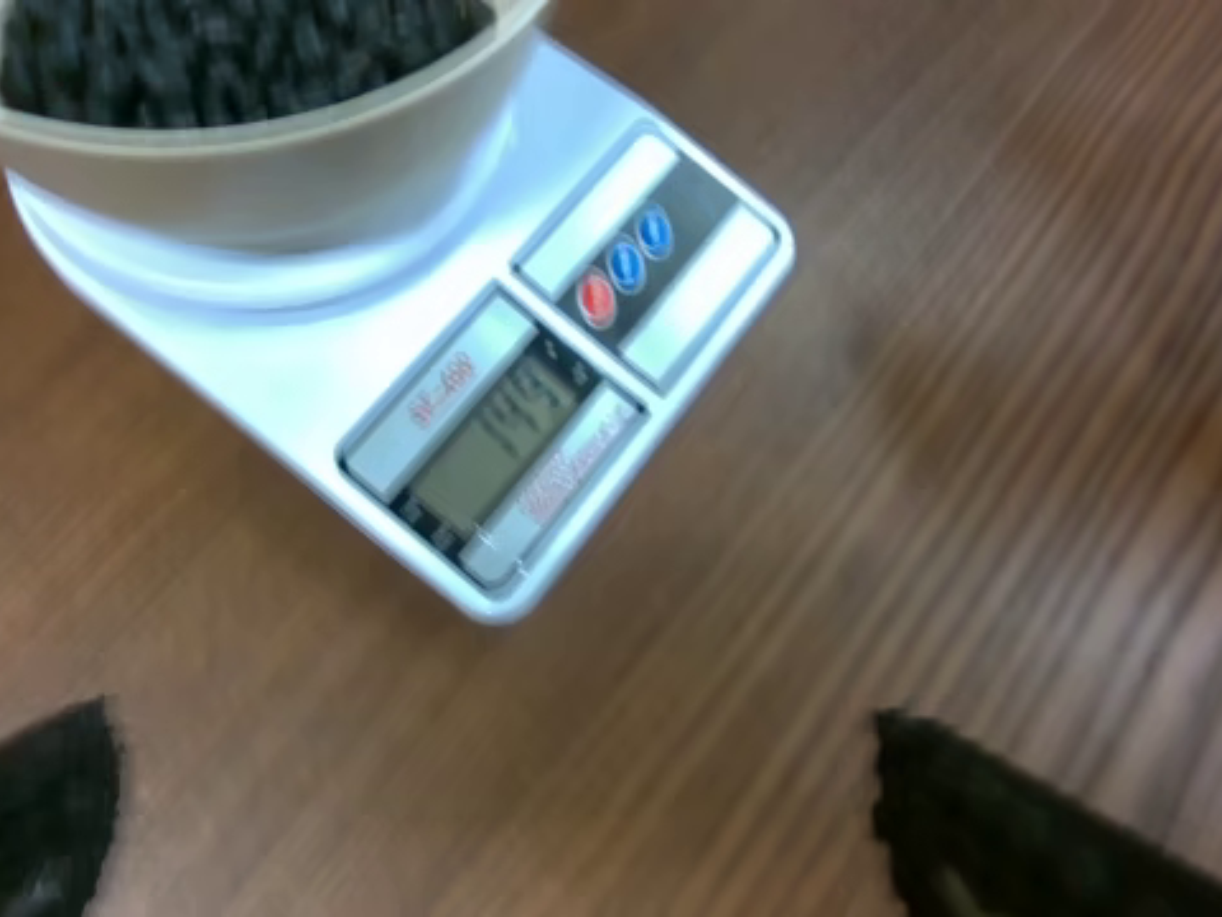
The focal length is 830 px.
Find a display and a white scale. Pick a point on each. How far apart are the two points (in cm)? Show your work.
Display: pixel (525, 408), depth ≈ 22.2 cm
White scale: pixel (464, 368), depth ≈ 22.2 cm
Gap in the image plane ≈ 2.0 cm
Depth gap = 22.2 - 22.2 = 0.0 cm
Total distance = √(gap in the image plane² + depth gap²) = √(2.0² + 0.0²) = 2.0 cm
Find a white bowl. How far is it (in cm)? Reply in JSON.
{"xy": [322, 179], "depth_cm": 16.1}
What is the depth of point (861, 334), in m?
0.261
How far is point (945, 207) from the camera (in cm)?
27.8
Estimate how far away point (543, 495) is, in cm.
21.8
